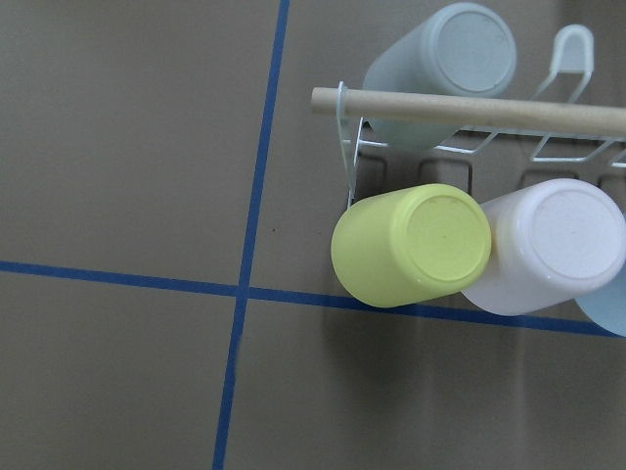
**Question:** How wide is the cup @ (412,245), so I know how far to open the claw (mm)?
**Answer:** Around 59 mm.

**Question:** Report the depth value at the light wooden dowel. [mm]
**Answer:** Around 211 mm.

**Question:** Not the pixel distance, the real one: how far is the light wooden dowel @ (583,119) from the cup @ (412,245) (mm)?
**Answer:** Around 98 mm.

